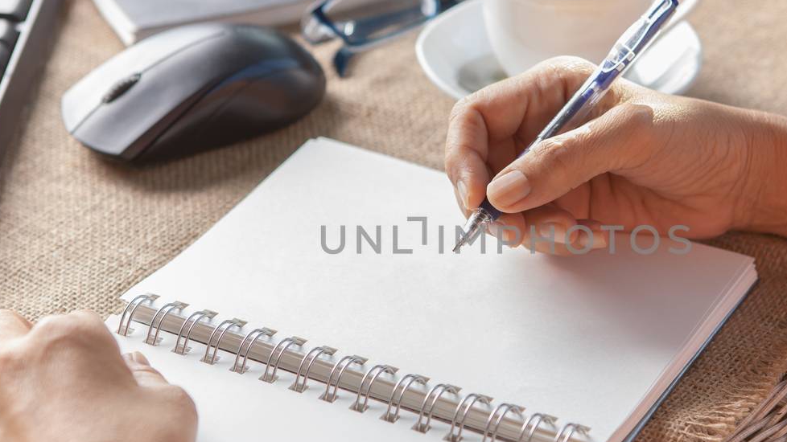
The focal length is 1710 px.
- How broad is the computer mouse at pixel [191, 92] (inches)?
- I'd put it at 2.0 inches.
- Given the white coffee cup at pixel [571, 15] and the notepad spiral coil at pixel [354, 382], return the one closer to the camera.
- The nearer one is the notepad spiral coil.
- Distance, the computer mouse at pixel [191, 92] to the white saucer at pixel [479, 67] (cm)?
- Roughly 13.6 centimetres in a straight line.
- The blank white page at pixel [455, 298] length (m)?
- Maybe 0.188 metres.
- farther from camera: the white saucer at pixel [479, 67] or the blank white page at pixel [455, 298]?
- The white saucer lies farther out.
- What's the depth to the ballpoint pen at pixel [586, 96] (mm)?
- Close to 652 millimetres.
